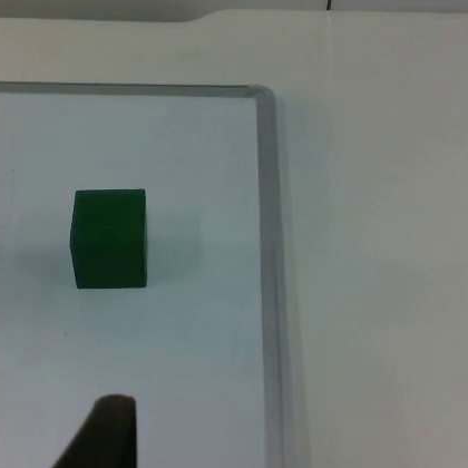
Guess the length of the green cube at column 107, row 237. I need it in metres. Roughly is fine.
0.07
